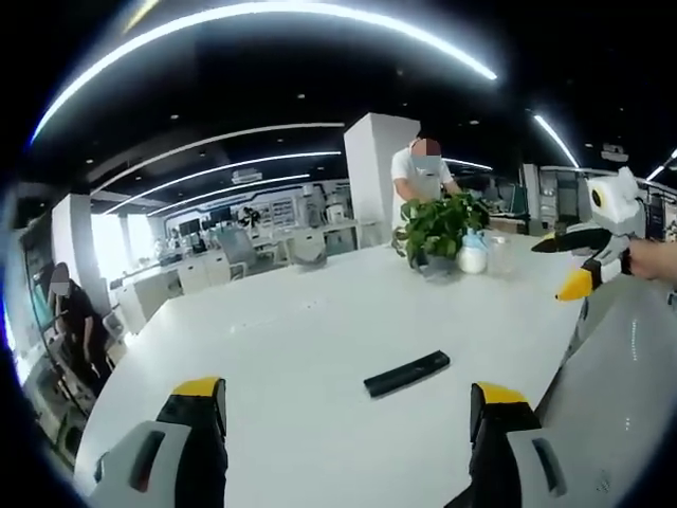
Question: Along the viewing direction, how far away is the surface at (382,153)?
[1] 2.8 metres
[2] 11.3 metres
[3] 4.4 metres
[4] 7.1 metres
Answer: [1] 2.8 metres

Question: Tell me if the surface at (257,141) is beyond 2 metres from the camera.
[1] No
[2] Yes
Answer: [2] Yes

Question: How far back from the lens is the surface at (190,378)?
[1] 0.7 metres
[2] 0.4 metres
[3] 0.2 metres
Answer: [2] 0.4 metres

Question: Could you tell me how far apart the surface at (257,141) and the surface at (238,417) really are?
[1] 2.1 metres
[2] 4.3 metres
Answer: [2] 4.3 metres

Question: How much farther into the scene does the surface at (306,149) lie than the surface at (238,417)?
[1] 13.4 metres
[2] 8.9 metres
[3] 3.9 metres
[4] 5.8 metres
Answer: [3] 3.9 metres

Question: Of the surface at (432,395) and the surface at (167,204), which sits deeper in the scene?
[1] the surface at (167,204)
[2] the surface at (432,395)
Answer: [1] the surface at (167,204)

